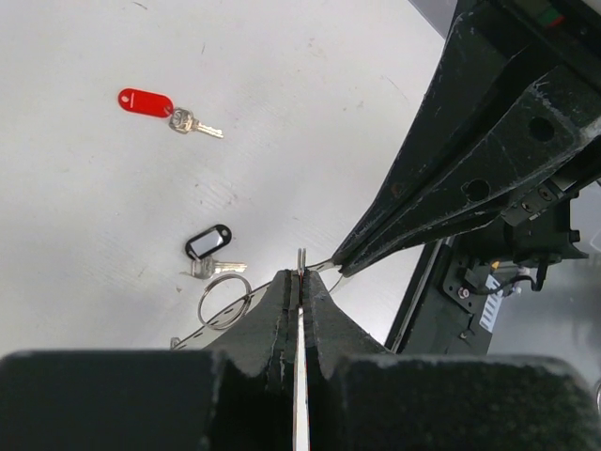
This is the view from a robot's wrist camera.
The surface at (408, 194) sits 165 mm from the camera.
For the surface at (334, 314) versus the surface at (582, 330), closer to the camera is the surface at (334, 314).
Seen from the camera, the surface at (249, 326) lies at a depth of 91 mm.
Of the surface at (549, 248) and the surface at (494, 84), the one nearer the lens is the surface at (494, 84).
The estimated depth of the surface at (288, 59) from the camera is 468 mm.
